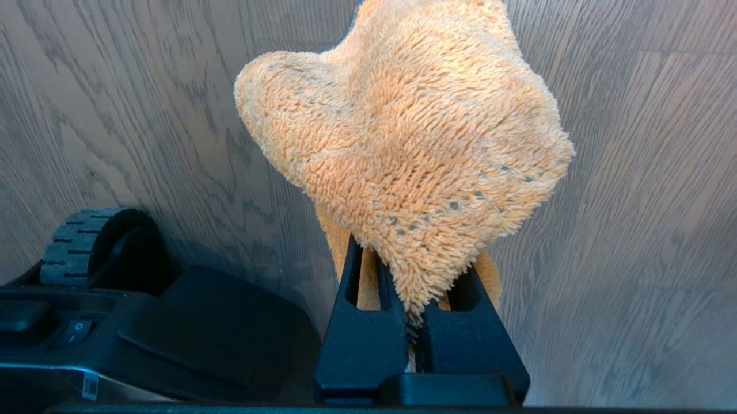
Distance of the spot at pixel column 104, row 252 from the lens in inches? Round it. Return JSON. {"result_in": 15}
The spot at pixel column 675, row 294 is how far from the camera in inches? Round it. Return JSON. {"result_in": 15}
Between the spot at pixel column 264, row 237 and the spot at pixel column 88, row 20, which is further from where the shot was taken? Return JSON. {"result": "spot at pixel column 264, row 237"}
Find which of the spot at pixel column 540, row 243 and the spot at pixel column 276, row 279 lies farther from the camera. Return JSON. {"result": "spot at pixel column 276, row 279"}
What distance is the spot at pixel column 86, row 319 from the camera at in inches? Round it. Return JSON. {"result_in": 13}
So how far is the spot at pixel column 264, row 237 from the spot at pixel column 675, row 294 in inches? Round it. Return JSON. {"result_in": 18}
